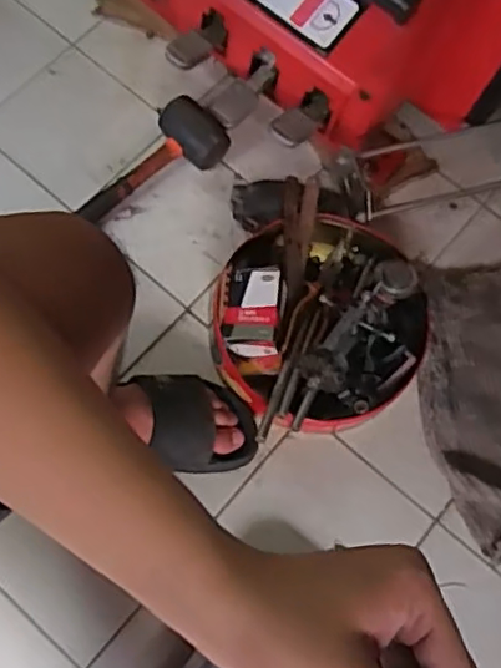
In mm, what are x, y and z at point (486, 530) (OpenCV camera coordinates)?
(269, 227, 882)

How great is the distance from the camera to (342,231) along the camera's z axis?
964 mm

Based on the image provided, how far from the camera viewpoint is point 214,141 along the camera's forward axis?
38.06 inches

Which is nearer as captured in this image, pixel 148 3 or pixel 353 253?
pixel 353 253

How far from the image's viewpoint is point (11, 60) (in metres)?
1.015

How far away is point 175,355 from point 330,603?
65.4cm

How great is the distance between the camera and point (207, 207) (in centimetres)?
99.1

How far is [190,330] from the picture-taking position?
0.942 meters

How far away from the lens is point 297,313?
0.896 meters

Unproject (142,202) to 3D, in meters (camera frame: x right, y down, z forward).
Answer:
(-0.145, -0.174, 0.975)

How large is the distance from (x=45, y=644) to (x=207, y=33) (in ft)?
2.626

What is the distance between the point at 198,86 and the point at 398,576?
88.0 centimetres

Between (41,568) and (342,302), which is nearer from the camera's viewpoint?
(41,568)

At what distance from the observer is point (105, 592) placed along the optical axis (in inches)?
31.42

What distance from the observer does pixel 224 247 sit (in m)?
0.982

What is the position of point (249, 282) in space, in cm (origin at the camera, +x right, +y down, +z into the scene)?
(-0.3, -5.9, 85.6)

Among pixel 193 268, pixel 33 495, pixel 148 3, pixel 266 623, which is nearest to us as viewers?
pixel 266 623

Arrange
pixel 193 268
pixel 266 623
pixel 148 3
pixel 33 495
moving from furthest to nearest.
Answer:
pixel 148 3
pixel 193 268
pixel 33 495
pixel 266 623

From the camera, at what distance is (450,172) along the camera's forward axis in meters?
1.091

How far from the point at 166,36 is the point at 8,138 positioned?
28.0 cm

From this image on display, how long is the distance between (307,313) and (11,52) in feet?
1.825

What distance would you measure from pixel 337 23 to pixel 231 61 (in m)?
0.263

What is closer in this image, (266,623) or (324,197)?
(266,623)
